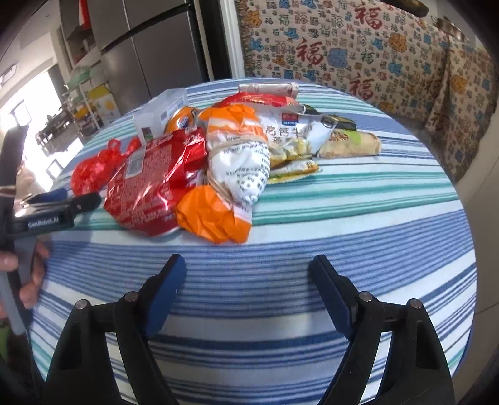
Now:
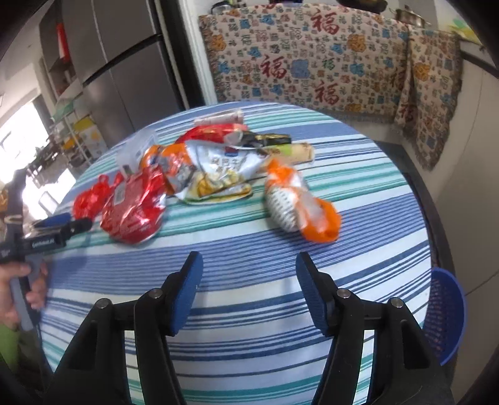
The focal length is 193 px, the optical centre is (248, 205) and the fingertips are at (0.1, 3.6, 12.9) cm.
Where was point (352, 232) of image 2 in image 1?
[423, 247]
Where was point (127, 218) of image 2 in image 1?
[145, 199]
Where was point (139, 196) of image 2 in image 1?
[166, 168]
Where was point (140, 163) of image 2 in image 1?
[167, 126]
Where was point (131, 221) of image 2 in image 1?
[150, 205]
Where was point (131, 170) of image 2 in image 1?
[153, 134]
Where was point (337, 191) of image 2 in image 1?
[403, 196]
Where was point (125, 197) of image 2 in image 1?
[143, 169]
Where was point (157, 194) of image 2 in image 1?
[193, 167]
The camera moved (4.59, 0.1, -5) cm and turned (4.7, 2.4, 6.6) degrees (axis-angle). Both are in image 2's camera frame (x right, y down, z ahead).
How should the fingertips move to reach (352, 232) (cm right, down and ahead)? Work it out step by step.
Same point in image 1: (423, 247)
Lens distortion: too large to triangulate
Estimated depth ~ 15.8 cm
Right of the camera ~ 9.6 cm
Down from the camera ~ 2.5 cm
Offset = (right, down, depth) - fingertips = (9.6, 2.5, 15.8) - (0.1, 3.6, 12.9) = (9.5, -1.1, 2.9) cm
Between the fingers? no
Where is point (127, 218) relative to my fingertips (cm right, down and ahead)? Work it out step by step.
Same point in image 1: (145, 199)
Lens distortion: too large to triangulate
Estimated depth ~ 16.9 cm
Right of the camera ~ -12.4 cm
Down from the camera ~ 1.3 cm
Offset = (right, down, depth) - fingertips = (-12.4, 1.3, 16.9) - (0.1, 3.6, 12.9) = (-12.5, -2.3, 4.0) cm
Between the fingers? no
